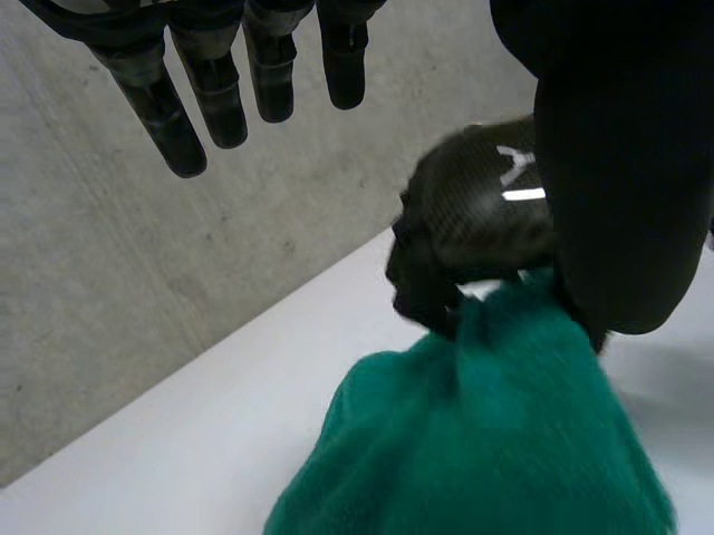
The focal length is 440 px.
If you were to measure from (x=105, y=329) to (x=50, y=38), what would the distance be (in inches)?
15.28

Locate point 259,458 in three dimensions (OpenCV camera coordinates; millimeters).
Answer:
(-85, 161, 374)

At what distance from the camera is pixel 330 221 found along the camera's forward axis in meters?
0.814

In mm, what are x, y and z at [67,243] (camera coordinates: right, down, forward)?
(-388, -37, 579)

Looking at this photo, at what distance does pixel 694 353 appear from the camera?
28.4 cm

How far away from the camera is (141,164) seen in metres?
0.627

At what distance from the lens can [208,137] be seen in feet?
2.217

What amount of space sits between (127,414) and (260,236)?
32.8 cm

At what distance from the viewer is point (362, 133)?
84.8 centimetres

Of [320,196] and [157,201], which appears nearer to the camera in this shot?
[157,201]

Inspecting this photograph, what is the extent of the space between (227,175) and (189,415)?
1.231 feet

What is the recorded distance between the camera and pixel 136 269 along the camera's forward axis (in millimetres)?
629

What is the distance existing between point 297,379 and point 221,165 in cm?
39.2

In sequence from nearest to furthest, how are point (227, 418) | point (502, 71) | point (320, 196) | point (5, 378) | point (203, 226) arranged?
point (227, 418), point (5, 378), point (203, 226), point (320, 196), point (502, 71)

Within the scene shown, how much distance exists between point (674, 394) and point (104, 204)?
2.172 ft

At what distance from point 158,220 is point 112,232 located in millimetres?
65

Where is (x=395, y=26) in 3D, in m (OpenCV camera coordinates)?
(0.076, -0.499, 0.884)

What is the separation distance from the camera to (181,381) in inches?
24.13

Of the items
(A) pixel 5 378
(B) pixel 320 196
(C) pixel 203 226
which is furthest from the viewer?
(B) pixel 320 196

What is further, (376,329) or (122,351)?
(122,351)

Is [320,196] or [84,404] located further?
[320,196]

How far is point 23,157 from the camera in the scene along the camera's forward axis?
0.550 m

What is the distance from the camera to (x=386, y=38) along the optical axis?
2.863 feet
